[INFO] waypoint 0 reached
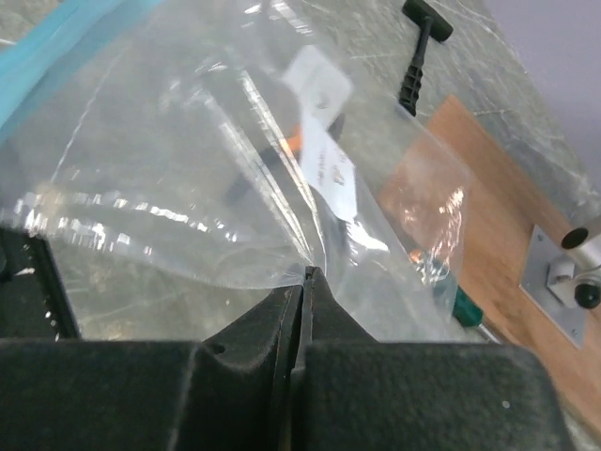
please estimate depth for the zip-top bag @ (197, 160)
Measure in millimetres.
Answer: around 283 millimetres
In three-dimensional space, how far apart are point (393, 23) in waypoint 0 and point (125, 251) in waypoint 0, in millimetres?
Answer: around 427 millimetres
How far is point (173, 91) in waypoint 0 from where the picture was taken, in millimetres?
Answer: around 295 millimetres
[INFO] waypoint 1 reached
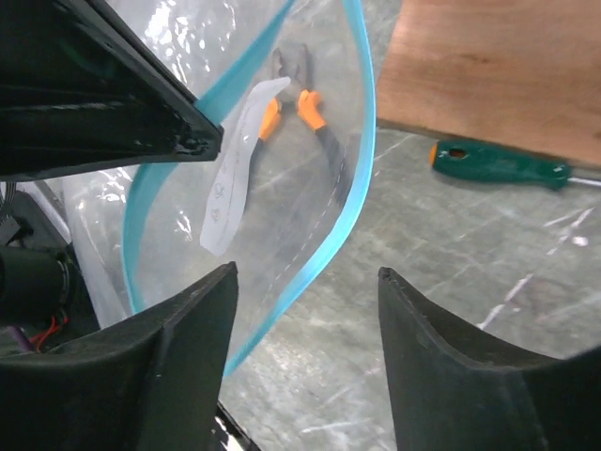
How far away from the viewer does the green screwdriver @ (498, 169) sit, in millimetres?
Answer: around 259 millimetres
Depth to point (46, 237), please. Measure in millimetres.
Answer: around 375 millimetres
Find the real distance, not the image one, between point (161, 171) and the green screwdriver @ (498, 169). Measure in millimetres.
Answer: around 208 millimetres
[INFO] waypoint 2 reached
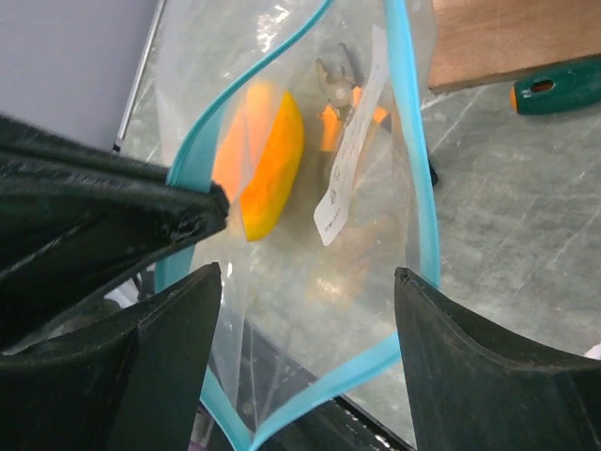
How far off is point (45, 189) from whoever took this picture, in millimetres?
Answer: around 108 millimetres
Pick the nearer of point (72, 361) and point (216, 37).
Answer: point (72, 361)
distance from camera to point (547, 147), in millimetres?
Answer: around 240 millimetres
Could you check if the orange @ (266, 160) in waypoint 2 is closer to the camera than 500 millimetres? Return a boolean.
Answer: true
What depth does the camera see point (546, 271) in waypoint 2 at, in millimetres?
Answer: around 237 millimetres
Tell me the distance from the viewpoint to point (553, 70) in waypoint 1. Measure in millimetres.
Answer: around 266 millimetres
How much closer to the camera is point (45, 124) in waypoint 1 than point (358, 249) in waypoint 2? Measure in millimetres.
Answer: 176 millimetres
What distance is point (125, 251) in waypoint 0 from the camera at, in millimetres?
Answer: around 244 millimetres
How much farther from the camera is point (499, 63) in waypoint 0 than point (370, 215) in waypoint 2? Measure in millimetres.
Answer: 300 millimetres
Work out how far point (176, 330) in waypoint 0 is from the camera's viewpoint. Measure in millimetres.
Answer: around 241 millimetres
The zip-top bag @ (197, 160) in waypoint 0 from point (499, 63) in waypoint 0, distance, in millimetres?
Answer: around 536 millimetres
